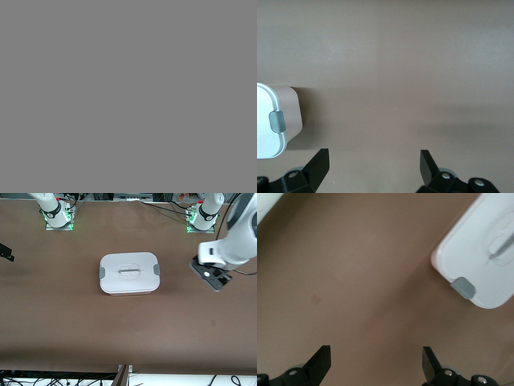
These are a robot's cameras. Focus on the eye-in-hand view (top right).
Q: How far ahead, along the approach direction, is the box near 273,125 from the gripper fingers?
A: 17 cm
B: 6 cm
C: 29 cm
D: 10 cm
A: C
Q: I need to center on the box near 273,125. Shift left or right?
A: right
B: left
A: B
